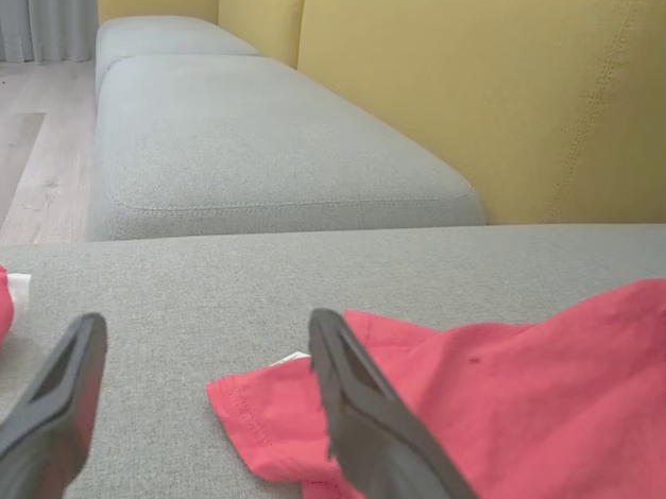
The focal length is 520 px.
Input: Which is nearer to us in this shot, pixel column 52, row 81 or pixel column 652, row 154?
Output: Pixel column 652, row 154 is nearer the lens.
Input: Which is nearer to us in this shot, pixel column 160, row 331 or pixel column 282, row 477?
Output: Pixel column 282, row 477 is nearer the lens.
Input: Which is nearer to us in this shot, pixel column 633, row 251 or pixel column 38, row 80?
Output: Pixel column 633, row 251 is nearer the lens.
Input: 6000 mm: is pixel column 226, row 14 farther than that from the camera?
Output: No.
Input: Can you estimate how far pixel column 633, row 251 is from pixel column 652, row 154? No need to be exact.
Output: Approximately 277 mm.
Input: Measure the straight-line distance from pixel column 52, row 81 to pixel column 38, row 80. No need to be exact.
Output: It's about 104 mm.
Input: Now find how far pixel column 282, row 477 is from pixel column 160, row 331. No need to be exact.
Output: Straight line: 145 mm.
